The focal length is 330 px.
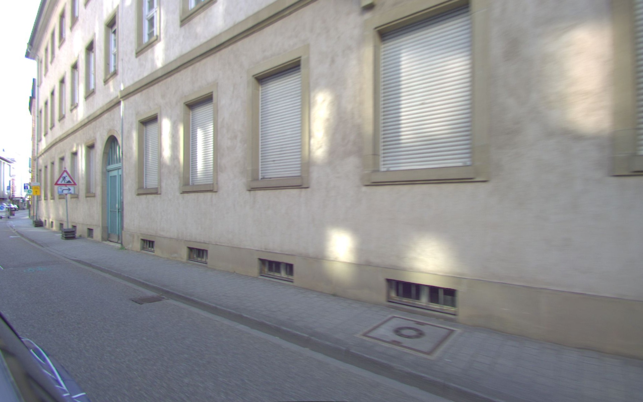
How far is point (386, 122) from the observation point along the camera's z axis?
490 centimetres

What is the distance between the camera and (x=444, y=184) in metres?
4.22

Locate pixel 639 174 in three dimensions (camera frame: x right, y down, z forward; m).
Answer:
(2.99, -0.23, 3.09)

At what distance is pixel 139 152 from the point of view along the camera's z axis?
1030 centimetres

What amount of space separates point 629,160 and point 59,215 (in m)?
23.1

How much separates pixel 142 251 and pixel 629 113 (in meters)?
10.9

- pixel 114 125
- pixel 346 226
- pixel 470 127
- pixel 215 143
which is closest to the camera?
pixel 470 127

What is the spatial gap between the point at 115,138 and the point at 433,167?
12250 millimetres

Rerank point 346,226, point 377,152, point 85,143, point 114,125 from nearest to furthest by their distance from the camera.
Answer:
point 377,152, point 346,226, point 114,125, point 85,143

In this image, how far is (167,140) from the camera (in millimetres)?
8978

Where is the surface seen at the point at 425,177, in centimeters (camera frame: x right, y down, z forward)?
(141, -28, 432)

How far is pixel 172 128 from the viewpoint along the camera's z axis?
348 inches

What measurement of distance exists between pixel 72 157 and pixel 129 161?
28.5 ft

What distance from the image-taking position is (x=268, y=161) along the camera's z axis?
657cm

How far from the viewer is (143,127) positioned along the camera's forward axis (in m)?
10.4

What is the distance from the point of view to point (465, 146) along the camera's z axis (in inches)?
166

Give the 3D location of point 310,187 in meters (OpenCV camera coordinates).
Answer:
(-0.09, -0.20, 5.63)

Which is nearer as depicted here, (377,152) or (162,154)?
(377,152)

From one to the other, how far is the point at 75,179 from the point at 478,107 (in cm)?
1902

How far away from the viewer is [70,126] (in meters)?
16.9

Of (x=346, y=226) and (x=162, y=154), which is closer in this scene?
(x=346, y=226)

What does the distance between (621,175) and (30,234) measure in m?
23.7

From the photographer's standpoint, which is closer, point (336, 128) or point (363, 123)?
point (363, 123)
